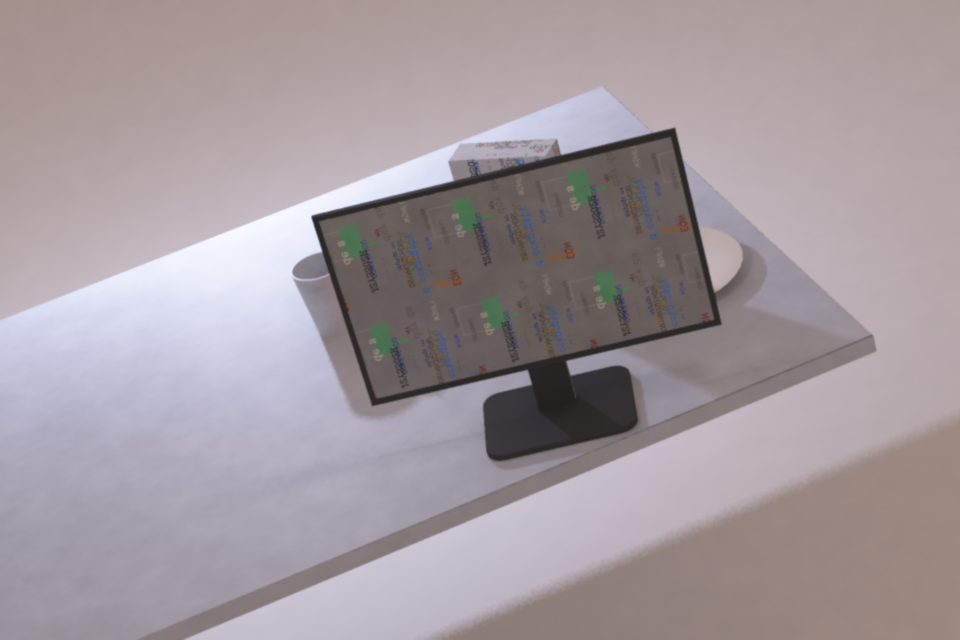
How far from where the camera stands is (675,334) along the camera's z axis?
3.62m

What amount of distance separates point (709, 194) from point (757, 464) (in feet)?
2.10

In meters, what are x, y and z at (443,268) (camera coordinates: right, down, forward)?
(-0.051, -0.071, 3.551)

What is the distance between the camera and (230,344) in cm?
410.1

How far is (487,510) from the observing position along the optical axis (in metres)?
3.57

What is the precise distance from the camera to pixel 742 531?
4.40 m

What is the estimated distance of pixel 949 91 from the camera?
5560 millimetres

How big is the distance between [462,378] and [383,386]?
0.370 ft

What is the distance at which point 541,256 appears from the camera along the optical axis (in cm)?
354.7

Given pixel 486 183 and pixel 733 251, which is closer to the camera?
pixel 486 183

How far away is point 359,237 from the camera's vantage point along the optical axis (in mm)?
3522

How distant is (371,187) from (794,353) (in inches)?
41.13

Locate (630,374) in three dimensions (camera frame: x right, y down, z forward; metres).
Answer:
(0.218, 0.079, 3.721)

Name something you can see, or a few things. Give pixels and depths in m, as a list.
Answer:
- cup (318, 294): 3.991 m

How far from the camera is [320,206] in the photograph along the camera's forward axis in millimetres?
4436

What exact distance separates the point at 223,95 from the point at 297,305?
2.44 metres

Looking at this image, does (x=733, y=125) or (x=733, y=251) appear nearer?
(x=733, y=251)

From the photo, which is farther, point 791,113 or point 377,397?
point 791,113
